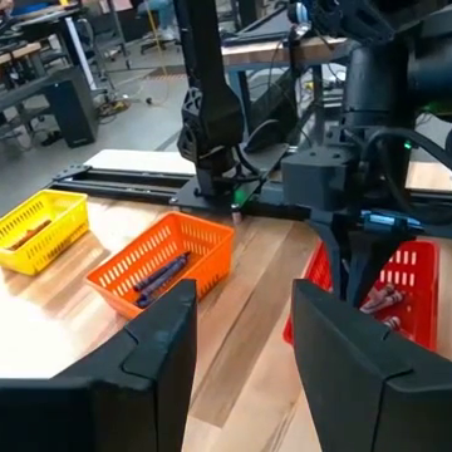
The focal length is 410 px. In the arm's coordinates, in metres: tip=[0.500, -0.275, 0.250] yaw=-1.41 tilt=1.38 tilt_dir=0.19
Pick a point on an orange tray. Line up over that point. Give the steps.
Orange tray: at (181, 232)
Where the gripper would land: below the picture
Gap right in the picture: about -0.087 m
Gap up in the picture: about 0.381 m
Picture right, in the arm's axes = (cos(yaw), sin(yaw)) = (cos(-1.41), sin(-1.41)) = (0.160, -0.987)
Picture up, in the arm's axes = (-sin(yaw), cos(yaw)) = (0.987, 0.160)
Move = gap right * picture right + gap up * picture up = -0.087 * (0.160, -0.987) + 0.381 * (0.987, 0.160) = (0.362, 0.147) m
New position = tip + move = (0.500, -0.275) + (0.362, 0.147) = (0.862, -0.128) m
Distance to move = sqrt(0.362^2 + 0.147^2) = 0.391 m
Already lined up (within 0.02 m)? 0.391 >= 0.02, so no
